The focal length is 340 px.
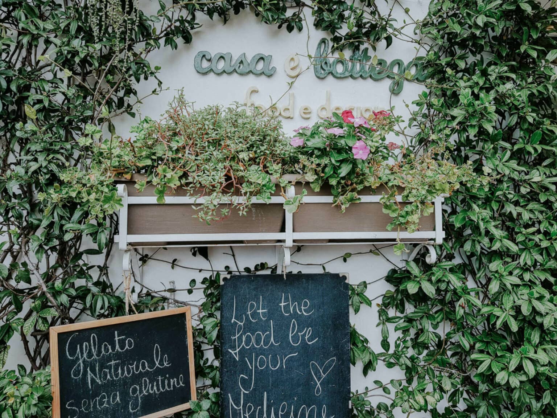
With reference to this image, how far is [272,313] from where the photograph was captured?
51.3 inches

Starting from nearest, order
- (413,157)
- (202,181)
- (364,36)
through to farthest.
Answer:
(202,181)
(413,157)
(364,36)

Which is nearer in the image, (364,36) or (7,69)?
(7,69)

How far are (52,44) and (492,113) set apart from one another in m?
1.81

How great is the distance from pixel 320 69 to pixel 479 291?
4.08 feet

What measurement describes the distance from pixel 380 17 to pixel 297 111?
22.1 inches

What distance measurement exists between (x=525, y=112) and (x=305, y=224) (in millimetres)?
1098

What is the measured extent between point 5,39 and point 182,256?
3.25 feet

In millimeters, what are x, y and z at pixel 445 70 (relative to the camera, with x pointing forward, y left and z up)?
(1522, -757, 628)

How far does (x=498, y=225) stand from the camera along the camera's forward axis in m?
1.43

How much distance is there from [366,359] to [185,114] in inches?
51.4

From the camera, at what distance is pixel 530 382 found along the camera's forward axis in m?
1.42

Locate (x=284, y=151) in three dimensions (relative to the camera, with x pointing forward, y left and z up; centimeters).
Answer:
(120, -2, 20)

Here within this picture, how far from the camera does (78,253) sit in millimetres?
1236

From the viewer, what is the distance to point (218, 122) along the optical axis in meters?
1.17

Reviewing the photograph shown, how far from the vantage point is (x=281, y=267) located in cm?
143

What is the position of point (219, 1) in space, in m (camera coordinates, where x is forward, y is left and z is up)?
(1.36, 0.24, 0.84)

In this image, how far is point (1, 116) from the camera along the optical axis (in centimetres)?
124

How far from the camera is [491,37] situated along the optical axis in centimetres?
155

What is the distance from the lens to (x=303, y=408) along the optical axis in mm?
1295

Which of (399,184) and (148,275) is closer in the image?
(399,184)

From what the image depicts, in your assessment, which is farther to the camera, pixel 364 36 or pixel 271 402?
pixel 364 36

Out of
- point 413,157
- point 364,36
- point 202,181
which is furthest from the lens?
point 364,36
